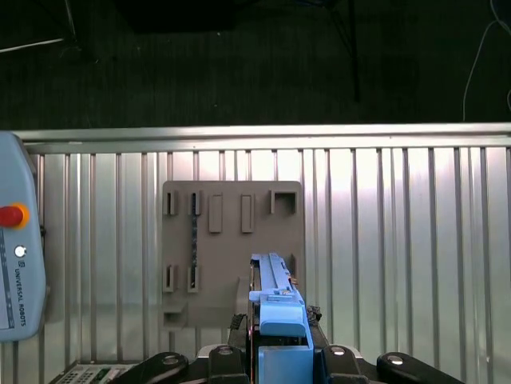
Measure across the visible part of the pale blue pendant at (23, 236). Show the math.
True size ≈ 26.9 cm
Edges: (23, 146), (23, 339)
Size in the image = 339 - 146 = 193 px
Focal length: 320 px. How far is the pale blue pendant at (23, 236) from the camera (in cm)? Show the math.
Distance = focal length × true size / size in the image = 320 × 26.9 / 193 = 44.6 cm
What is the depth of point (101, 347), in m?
0.471
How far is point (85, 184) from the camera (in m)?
0.478
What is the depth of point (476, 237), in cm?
47.2
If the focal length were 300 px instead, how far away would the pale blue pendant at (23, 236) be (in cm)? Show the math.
Distance = focal length × true size / size in the image = 300 × 26.9 / 193 = 41.8 cm
